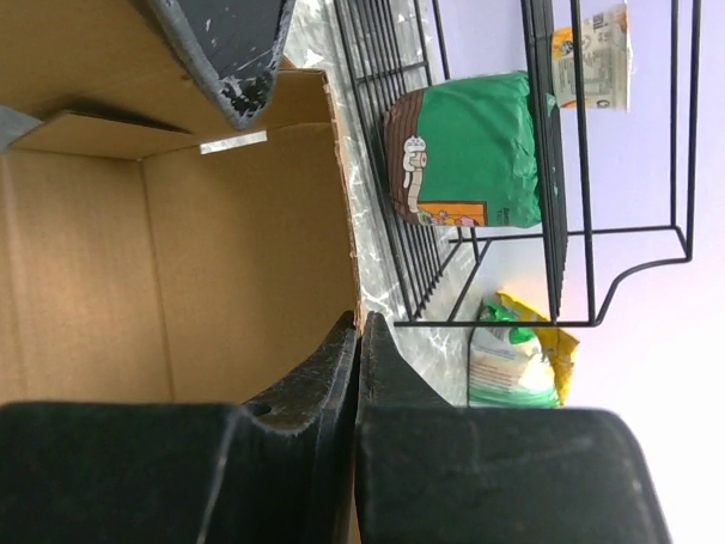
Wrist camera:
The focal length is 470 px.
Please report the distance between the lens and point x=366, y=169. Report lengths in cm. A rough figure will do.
39
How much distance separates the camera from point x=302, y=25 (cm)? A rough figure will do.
31
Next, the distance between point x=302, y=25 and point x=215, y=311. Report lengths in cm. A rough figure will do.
22
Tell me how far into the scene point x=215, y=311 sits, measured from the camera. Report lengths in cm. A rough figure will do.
19
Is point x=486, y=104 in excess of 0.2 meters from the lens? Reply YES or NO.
YES.
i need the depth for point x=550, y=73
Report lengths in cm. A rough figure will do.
38
